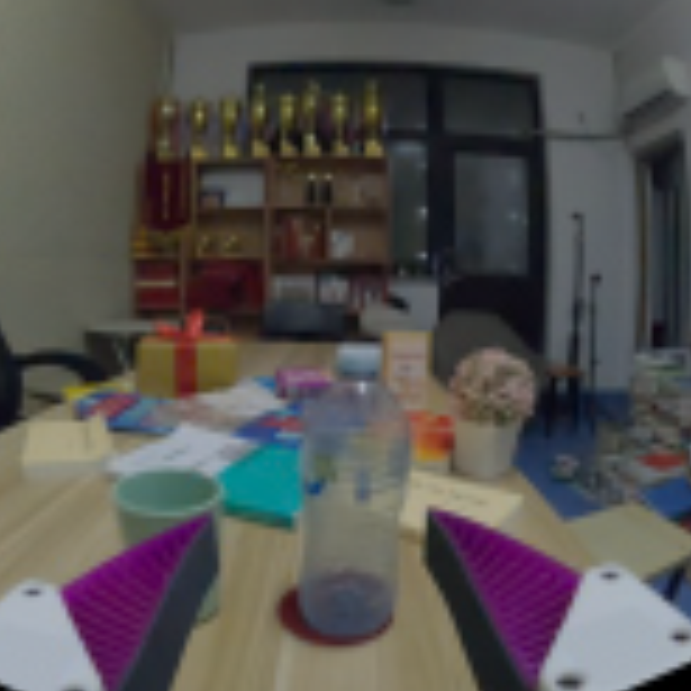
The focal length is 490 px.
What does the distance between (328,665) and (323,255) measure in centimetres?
308.5

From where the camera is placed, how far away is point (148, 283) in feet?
10.833

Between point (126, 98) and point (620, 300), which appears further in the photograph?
point (620, 300)

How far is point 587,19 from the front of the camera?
2746 millimetres

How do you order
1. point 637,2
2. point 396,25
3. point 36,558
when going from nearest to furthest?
1. point 36,558
2. point 637,2
3. point 396,25

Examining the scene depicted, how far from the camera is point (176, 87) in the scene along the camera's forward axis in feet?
10.928

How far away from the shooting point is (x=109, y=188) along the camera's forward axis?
2.808 m

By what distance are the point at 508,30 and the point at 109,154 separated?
10.321ft

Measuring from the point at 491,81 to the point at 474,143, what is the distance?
22.07 inches

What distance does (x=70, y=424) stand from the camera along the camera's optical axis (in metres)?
0.703

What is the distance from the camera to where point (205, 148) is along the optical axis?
10.588 feet

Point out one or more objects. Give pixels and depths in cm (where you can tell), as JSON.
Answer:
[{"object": "clear glass", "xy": [351, 525]}, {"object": "pale round bowl", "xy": [165, 502]}, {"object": "wooden shelf", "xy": [272, 205], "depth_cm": 316.9}, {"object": "clear bottle", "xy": [367, 412]}, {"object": "teal box", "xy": [261, 485], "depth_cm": 56.3}]

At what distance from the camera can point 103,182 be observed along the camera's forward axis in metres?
2.724

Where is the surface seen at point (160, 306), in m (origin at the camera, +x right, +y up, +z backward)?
(-1.319, 0.275, -3.324)

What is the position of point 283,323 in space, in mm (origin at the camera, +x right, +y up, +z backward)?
(-325, 117, -2573)

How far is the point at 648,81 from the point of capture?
248.8cm

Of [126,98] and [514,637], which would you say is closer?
[514,637]

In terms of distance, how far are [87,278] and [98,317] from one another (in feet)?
0.931
